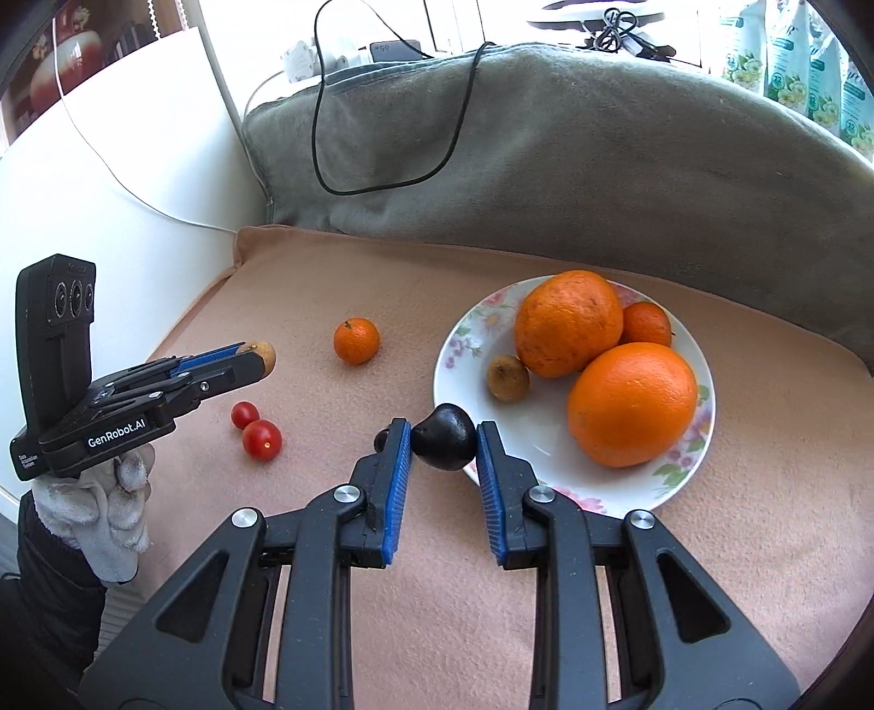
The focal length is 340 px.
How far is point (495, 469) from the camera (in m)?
0.09
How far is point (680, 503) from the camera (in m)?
0.14
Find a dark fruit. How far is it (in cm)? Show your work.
Pixel: (444, 439)
Endpoints: (427, 417), (467, 463)
Apparent span = √((467 − 427)² + (463 − 417)²) = 61 px
Actual span ≈ 2.2 cm
Depth = focal length × actual span / apparent span = 340 × 2.2 / 61 = 12.3 cm
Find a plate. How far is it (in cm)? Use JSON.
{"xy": [532, 427], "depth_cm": 19.8}
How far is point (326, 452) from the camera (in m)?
0.22
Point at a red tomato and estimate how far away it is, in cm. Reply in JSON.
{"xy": [262, 439], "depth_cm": 21.0}
